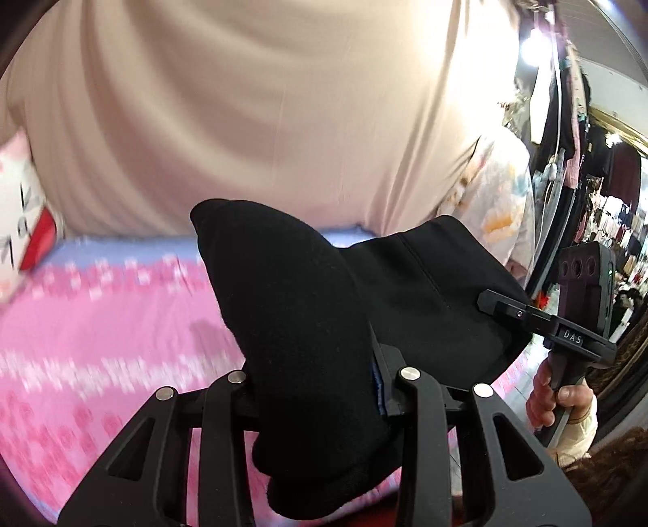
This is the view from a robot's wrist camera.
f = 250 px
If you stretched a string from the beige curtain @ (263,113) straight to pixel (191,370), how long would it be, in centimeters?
Straight line: 46.7 cm.
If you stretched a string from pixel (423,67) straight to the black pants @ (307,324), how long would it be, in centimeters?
Straight line: 67.8 cm.
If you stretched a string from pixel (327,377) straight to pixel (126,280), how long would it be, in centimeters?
Straight line: 54.3 cm.
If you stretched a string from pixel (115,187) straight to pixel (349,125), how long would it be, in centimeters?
Straight line: 55.5 cm.
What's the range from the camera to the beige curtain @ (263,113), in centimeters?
Roughly 40.7 cm.
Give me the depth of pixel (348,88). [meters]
The camera is 0.431 m from pixel (348,88).
